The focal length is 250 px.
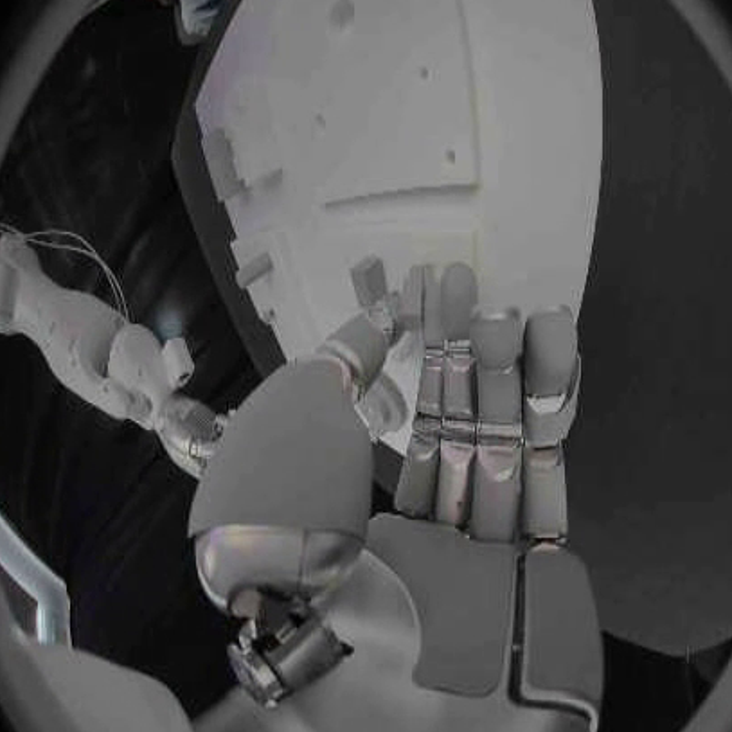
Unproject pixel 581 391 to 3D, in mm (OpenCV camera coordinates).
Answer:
(116, 10, 100)

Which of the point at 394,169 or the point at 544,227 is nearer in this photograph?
the point at 544,227

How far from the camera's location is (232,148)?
0.612ft

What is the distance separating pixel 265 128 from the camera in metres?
0.151

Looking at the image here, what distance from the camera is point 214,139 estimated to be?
17.7 cm

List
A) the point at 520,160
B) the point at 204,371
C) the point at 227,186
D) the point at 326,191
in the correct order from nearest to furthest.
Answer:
the point at 520,160
the point at 326,191
the point at 227,186
the point at 204,371

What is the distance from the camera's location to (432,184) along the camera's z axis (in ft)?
0.322

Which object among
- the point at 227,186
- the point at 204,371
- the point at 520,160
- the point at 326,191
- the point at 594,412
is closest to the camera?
the point at 520,160

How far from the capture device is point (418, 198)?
0.378 ft

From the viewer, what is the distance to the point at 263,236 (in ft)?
0.741

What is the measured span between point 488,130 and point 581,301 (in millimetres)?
73

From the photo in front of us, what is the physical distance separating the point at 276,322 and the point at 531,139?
11.82 inches

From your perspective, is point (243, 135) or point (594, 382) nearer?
point (594, 382)

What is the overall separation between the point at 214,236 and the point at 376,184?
404mm

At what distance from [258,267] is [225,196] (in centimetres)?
7.3

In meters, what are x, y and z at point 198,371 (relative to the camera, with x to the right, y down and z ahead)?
(-0.716, 0.013, 0.919)

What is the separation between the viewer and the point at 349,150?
0.388 feet

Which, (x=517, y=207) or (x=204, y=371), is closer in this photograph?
(x=517, y=207)

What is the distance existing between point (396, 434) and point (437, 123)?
0.226m

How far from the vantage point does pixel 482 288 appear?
11.5 centimetres

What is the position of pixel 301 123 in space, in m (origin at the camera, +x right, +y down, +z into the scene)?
(-0.044, -0.126, 0.129)

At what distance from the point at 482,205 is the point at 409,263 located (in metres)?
0.047

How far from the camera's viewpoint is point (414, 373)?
188 mm
